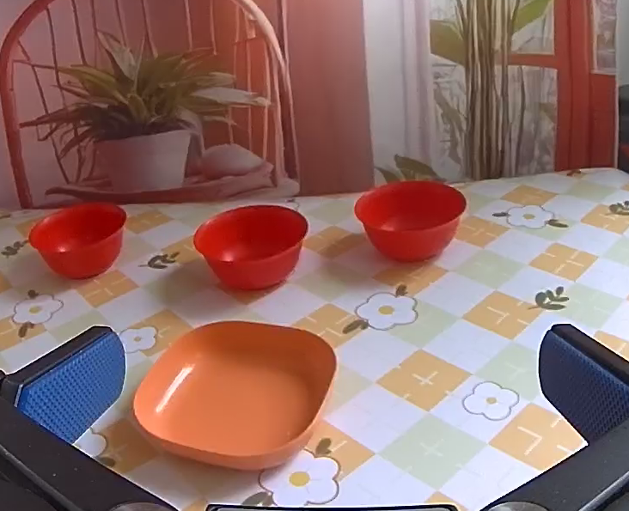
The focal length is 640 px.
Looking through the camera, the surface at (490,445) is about 44.6cm away.
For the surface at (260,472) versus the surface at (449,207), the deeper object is the surface at (449,207).
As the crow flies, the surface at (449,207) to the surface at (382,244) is 9.1cm.
